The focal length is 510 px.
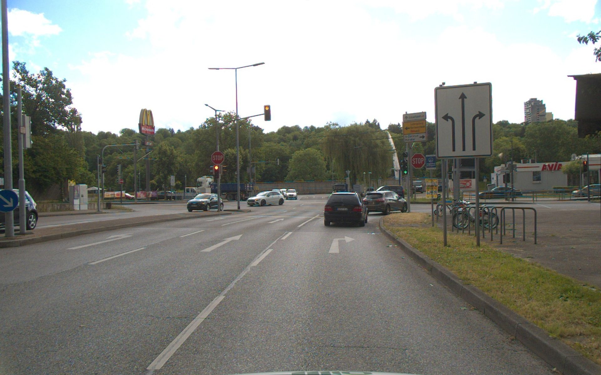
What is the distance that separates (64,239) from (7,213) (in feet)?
5.76

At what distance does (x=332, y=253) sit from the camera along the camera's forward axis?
39.0ft

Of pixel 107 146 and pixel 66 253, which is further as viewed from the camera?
pixel 107 146

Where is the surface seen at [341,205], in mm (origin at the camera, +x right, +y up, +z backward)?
(1550, -848, -21544)

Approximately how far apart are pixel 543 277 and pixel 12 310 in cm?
730

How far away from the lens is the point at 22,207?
1413cm

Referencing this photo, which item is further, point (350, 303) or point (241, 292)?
point (241, 292)

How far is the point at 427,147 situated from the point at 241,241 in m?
5.90

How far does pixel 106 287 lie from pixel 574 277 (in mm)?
7154

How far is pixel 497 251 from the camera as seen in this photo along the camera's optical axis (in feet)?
35.5

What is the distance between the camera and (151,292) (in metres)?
7.34

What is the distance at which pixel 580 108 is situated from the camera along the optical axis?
749cm

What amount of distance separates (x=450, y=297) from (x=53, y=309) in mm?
5281

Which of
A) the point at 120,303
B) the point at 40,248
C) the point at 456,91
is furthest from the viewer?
the point at 40,248

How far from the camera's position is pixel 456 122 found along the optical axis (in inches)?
458

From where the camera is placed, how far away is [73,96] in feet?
127

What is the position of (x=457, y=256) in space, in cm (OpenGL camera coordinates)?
(298, -136, -992)

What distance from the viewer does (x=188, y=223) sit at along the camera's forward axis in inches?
887

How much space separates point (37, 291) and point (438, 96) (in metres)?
8.96

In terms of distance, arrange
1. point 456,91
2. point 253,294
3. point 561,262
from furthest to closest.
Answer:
point 456,91 > point 561,262 > point 253,294

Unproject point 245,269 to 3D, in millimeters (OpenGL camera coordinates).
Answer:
(-1145, -1535, -9605)

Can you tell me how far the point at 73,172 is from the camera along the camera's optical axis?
3814 centimetres

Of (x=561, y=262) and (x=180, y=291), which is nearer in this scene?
(x=180, y=291)
